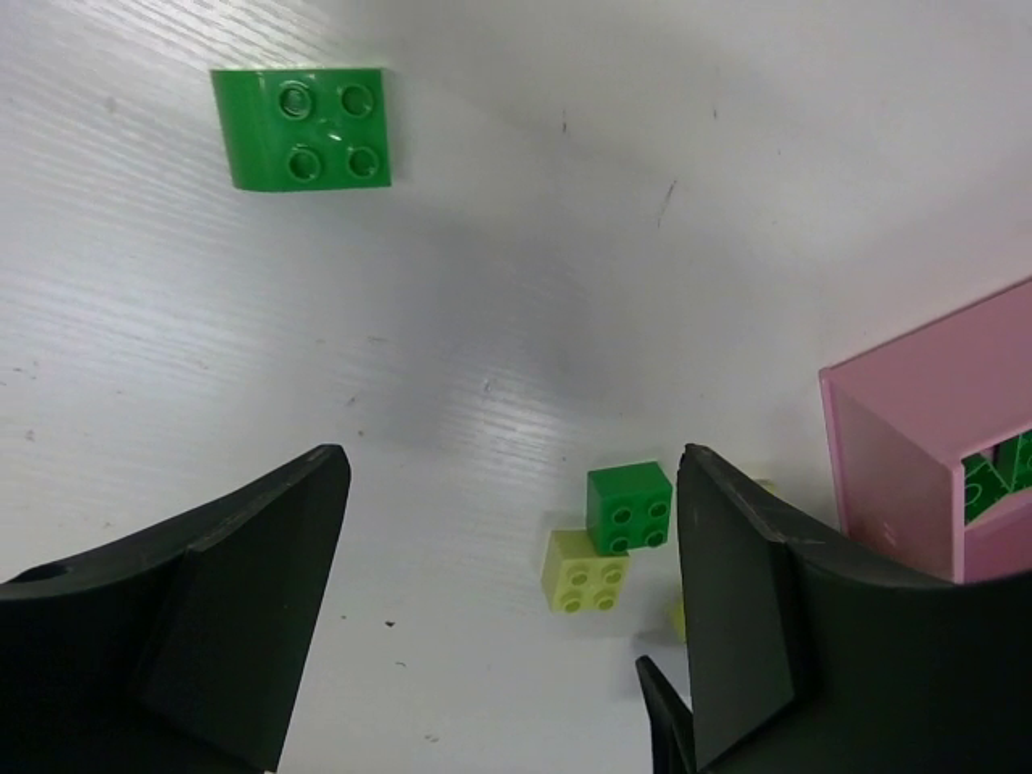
Query: Find the true width of the longer yellow-green brick at [582, 579]. I need it in m. Round it. Leave out the unit.
Result: 0.04
Query: Of the pink container at [940, 394] and the green lego at [302, 129], which is a longer way from the camera?
Result: pink container
Query: narrower than 0.01 metres, the green lego at [302, 129]? Write 1 for yes and 0 for no.
Result: 0
Query: I'm curious how long the green lego at [302, 129] is. I need it in m. Round it. Leave out the unit.
Result: 0.05
